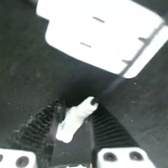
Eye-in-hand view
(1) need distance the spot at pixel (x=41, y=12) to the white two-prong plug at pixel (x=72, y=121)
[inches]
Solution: 2.9
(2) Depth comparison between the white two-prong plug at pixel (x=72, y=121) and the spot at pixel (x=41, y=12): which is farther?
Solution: white two-prong plug at pixel (x=72, y=121)
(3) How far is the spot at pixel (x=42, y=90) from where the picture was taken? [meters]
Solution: 0.111
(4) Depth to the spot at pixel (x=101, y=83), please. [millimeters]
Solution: 107
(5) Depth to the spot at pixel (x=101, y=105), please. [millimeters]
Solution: 117
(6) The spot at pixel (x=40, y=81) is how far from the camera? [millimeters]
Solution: 106
